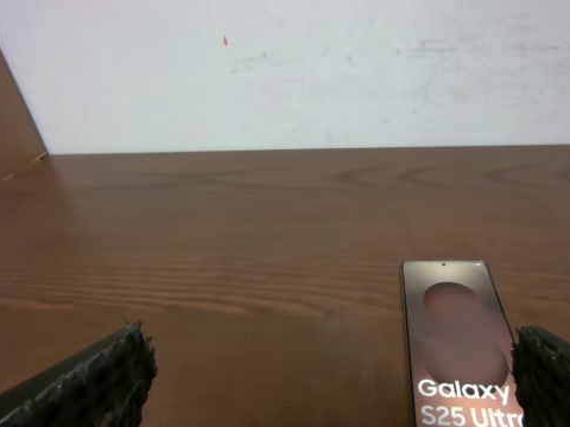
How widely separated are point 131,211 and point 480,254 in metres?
0.41

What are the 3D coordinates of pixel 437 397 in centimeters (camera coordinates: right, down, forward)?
(9.7, 11.7, 23.5)

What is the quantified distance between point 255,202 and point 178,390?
257 mm

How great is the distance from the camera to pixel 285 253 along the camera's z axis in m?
0.40

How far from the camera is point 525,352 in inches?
3.48

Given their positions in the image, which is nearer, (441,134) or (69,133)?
(441,134)

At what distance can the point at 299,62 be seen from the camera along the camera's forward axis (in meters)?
0.55

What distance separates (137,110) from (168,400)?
49.1 cm

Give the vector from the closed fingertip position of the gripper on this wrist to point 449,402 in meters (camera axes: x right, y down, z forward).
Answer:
(0.094, 0.085, 0.136)

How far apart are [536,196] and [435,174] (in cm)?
12.5

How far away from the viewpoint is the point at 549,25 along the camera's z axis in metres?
0.47

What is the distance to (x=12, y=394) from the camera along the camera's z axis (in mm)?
68

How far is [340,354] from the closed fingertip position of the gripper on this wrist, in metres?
0.20

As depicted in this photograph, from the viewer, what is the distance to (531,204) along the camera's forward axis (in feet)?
1.36

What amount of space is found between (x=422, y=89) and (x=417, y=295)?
13.70 inches

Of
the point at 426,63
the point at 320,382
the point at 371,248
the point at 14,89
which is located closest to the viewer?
the point at 320,382

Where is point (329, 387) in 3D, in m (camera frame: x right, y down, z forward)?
(0.031, 0.119, 0.262)

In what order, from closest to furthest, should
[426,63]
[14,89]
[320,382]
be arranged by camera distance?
[320,382], [426,63], [14,89]

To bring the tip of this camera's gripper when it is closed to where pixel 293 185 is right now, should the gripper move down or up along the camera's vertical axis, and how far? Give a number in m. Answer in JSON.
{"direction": "up", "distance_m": 0.071}

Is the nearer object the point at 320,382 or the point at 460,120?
the point at 320,382

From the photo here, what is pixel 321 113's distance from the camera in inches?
23.01

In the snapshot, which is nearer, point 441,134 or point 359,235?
point 359,235

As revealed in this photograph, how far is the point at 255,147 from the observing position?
632mm

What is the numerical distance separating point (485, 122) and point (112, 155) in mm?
602

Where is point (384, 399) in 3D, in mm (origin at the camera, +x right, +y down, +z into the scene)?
(66, 123, 248)

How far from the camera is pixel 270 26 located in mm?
536

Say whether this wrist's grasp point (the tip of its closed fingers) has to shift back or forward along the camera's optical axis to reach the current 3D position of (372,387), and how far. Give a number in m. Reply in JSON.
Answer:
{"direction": "forward", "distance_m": 0.162}
